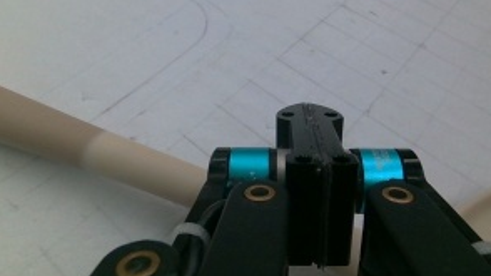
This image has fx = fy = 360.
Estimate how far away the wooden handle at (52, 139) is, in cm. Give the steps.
Real size ≈ 1.6 cm
Edges: (46, 156), (62, 112)
Size in the image = √((62 − 46)² + (156 − 112)²) = 47 px
Depth = focal length × real size ÷ size in the image = 360 × 1.6 ÷ 47 = 12.3 cm
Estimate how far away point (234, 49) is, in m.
0.17
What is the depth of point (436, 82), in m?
0.17
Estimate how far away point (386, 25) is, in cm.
19.3
